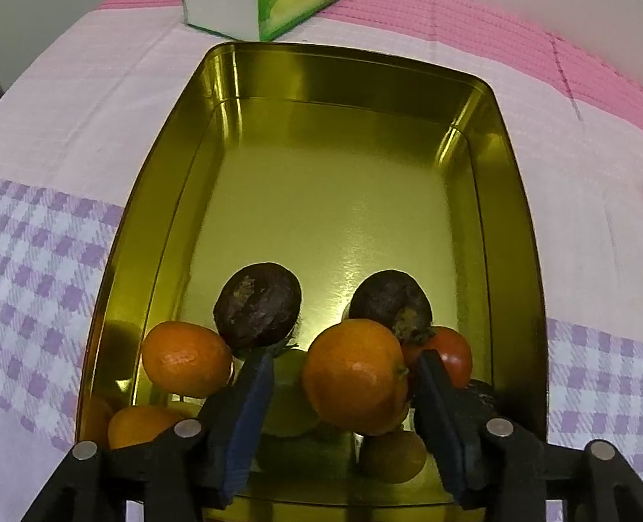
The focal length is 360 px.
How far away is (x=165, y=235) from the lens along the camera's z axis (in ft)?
0.559

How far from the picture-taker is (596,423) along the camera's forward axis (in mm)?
149

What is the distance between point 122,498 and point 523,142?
0.985ft

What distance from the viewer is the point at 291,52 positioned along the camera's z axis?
191 millimetres

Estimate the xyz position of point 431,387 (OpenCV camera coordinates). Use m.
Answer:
(0.029, 0.033, 0.089)

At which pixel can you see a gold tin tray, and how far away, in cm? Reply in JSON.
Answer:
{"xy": [516, 230], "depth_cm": 15.4}

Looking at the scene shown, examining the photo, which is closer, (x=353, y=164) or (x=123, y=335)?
(x=123, y=335)

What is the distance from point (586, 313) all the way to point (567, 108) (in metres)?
0.208

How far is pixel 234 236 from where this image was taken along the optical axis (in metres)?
0.184

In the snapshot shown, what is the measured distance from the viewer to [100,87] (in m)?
0.234

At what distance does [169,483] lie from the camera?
0.058m

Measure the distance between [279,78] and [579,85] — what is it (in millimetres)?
320

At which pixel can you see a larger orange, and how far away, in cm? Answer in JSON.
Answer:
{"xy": [354, 376], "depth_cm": 10.4}

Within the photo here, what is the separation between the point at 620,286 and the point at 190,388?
0.265 metres

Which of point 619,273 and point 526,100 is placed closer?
point 619,273

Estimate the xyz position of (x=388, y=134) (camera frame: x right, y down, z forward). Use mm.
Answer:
(42, -80, 220)

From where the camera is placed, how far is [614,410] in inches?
6.01

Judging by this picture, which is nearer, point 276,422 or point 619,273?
point 276,422

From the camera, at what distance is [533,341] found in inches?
5.04

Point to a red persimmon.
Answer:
(451, 357)
